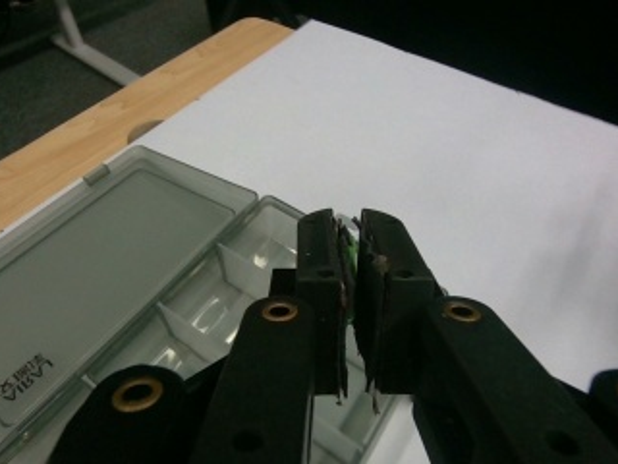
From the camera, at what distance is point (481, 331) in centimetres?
6.8

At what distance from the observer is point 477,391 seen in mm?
55

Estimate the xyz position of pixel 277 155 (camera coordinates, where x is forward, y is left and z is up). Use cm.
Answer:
(35.8, 2.7, 6.5)

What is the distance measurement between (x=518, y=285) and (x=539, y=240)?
47mm

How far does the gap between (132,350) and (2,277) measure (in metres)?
0.108

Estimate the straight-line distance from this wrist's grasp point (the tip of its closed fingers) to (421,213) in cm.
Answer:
22.3

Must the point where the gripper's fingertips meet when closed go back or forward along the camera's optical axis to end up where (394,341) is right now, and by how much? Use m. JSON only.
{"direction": "back", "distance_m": 0.033}

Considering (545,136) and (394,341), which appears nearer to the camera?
(394,341)

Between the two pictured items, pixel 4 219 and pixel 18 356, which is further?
pixel 4 219

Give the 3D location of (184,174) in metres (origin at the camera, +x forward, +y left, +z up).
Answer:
(0.317, 0.095, 0.043)

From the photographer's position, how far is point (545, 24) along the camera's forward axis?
0.456 metres

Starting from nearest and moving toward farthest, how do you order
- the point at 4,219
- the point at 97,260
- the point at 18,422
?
the point at 18,422 < the point at 97,260 < the point at 4,219

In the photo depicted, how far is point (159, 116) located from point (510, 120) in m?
0.339

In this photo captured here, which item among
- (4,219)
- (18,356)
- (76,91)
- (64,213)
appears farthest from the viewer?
(76,91)

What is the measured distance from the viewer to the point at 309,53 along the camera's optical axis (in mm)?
458

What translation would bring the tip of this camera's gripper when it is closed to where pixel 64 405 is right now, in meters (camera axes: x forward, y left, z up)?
(0.098, 0.134, -0.081)

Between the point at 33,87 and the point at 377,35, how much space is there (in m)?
1.468

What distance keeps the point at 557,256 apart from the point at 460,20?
32.9cm

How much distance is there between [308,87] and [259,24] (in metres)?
0.184

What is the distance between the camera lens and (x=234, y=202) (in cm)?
29.1

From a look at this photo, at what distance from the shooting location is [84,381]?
8.00 inches

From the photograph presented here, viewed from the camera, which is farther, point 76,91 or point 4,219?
point 76,91

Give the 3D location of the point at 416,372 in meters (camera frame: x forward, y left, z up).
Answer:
(0.080, -0.021, -0.027)

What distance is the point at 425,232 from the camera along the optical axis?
31.0 centimetres

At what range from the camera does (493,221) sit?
1.046ft

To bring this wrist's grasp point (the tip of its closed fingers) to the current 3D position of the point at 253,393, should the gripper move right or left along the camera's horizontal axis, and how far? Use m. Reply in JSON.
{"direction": "left", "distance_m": 0.016}

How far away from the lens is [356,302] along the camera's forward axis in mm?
94
